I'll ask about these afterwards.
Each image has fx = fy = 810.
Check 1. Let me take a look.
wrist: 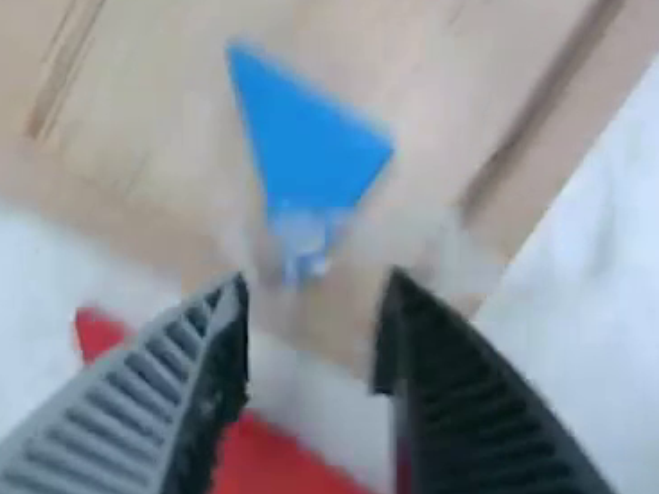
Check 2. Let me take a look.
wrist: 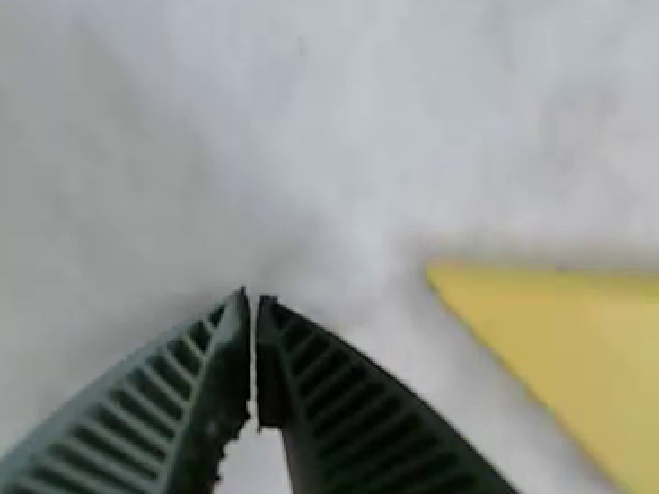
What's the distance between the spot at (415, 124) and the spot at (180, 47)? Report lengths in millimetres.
It comes to 35 millimetres.
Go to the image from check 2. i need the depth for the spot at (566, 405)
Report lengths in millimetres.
Roughly 122 millimetres.
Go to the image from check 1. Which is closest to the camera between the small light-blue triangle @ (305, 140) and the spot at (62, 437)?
Going with the spot at (62, 437).
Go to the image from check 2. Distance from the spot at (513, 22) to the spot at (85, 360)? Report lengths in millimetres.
Roughly 81 millimetres.
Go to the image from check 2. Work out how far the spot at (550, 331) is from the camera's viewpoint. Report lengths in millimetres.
Close to 117 millimetres.
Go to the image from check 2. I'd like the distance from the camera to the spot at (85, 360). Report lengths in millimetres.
Maybe 126 millimetres.
